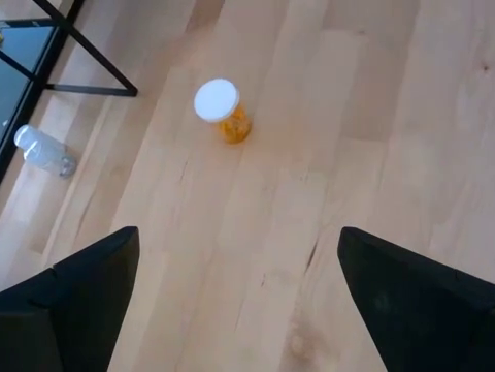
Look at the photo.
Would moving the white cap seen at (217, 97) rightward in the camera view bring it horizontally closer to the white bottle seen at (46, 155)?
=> no
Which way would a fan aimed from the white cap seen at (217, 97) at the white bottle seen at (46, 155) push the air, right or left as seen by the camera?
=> left
